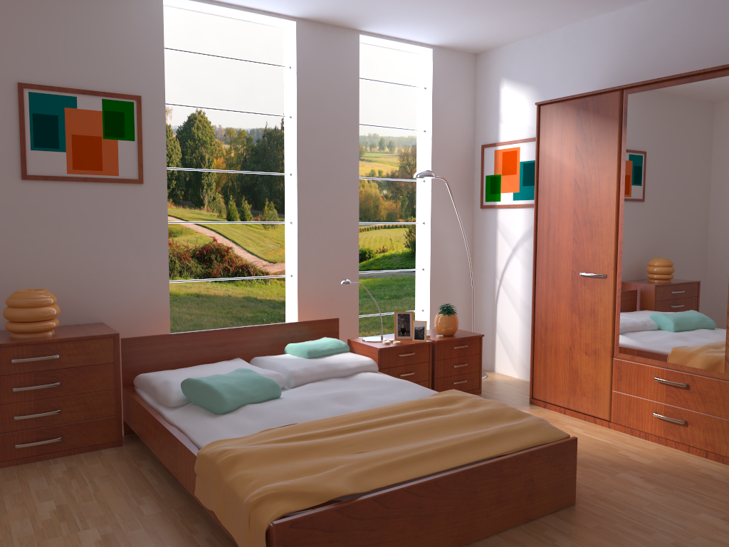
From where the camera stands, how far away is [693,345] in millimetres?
3294

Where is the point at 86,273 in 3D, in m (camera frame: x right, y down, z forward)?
(-1.61, 0.00, 3.65)

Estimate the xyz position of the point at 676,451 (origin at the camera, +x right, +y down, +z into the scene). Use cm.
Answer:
(167, 95, 338)

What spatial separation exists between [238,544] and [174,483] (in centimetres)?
96

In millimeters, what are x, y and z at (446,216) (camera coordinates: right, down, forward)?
(667, -465, 5124)

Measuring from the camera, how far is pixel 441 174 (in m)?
5.07

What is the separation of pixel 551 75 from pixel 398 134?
2464 millimetres

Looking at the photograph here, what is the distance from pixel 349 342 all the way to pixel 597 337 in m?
1.57

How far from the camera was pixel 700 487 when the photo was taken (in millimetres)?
2912

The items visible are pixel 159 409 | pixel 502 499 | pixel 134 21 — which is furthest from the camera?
pixel 134 21

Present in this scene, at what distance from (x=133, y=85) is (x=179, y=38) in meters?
2.47

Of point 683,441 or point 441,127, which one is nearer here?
point 683,441

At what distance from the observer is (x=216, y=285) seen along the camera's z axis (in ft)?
20.5

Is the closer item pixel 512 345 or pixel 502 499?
pixel 502 499

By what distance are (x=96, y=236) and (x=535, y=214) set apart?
2.72m

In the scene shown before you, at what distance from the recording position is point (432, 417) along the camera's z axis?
2.88 m

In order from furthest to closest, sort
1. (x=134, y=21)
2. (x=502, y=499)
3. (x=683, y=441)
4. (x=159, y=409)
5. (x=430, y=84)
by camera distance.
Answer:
(x=430, y=84)
(x=134, y=21)
(x=683, y=441)
(x=159, y=409)
(x=502, y=499)

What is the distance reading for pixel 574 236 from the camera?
3892 mm

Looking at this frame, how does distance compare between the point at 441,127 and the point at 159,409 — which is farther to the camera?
the point at 441,127

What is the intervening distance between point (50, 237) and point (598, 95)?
10.7 feet

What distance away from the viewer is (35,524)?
2536 mm

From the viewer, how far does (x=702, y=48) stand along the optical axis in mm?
3654

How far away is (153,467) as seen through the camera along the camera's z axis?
3129 millimetres
